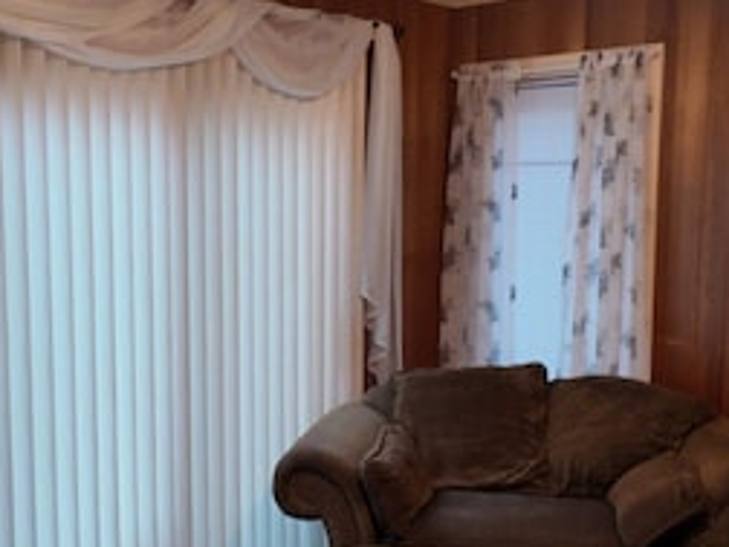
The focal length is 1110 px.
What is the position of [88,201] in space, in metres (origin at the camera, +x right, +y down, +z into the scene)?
(-0.87, -0.23, 3.47)

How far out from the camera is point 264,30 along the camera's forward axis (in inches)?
156

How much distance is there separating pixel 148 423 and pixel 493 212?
70.9 inches

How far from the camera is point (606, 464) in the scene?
3.75 m

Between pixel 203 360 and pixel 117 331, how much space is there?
1.36 ft

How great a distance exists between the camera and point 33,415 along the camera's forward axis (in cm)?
335

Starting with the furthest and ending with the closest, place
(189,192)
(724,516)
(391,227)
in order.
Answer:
1. (391,227)
2. (189,192)
3. (724,516)

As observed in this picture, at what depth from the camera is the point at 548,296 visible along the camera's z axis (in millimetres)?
4601

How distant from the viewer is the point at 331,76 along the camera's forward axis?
4.24 metres

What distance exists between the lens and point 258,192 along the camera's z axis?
13.4ft

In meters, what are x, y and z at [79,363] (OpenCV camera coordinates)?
(-0.91, 0.29, 3.48)

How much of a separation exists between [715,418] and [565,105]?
142 centimetres

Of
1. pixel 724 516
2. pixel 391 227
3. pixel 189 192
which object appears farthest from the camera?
pixel 391 227

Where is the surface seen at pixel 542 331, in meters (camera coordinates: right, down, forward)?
(0.73, 0.24, 4.62)

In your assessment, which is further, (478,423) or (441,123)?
(441,123)

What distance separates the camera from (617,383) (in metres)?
3.99

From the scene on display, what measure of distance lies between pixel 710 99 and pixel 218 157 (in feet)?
6.01

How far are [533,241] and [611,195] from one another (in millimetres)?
413

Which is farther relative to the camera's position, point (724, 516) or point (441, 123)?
point (441, 123)

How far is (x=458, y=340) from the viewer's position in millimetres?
4839

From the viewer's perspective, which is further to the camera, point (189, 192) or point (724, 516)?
point (189, 192)

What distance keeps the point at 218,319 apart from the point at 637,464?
153 cm

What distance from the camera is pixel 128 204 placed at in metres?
3.60
